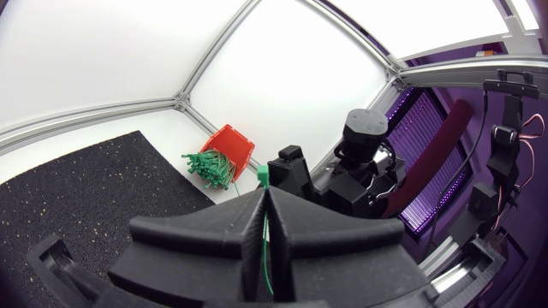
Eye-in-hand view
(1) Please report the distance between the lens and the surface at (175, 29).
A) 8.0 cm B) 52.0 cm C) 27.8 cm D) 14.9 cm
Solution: B)
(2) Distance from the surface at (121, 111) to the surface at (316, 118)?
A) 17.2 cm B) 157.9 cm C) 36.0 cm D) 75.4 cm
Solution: D)
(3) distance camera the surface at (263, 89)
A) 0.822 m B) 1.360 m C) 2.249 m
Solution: A)
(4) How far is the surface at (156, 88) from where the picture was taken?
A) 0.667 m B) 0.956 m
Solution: A)
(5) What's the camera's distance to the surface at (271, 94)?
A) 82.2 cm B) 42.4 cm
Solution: A)
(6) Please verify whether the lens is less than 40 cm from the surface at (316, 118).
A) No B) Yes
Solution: A)
